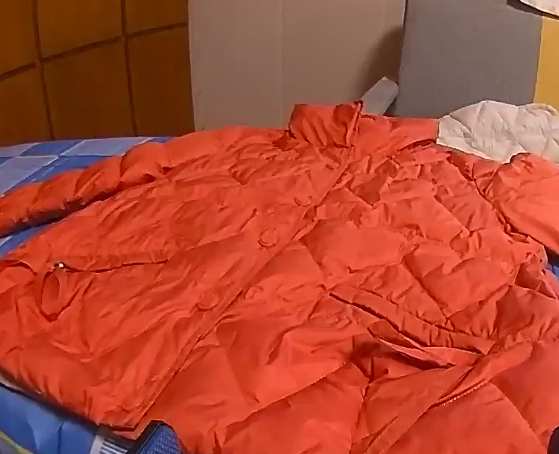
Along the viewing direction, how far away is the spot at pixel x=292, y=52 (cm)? 163.0 cm
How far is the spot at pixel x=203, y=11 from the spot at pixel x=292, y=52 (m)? 0.441 m
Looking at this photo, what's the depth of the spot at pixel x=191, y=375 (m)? 0.251 m
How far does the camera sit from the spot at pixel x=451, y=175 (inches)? 20.2 in
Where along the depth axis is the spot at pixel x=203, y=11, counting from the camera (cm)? 170.2 cm
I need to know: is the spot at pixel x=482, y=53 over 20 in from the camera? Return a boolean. True
